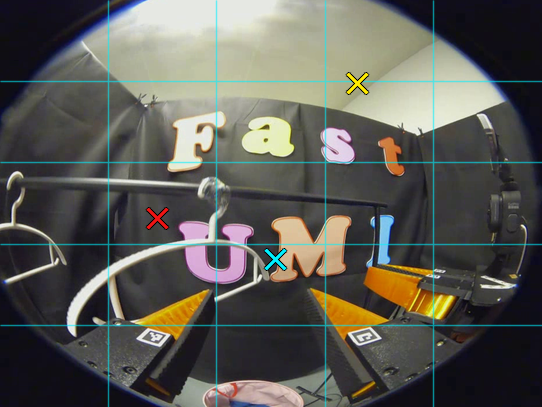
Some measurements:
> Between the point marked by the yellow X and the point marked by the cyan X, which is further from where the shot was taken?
the point marked by the yellow X
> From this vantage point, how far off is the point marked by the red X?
about 64.3 cm
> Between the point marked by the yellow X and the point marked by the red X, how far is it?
about 219.2 cm
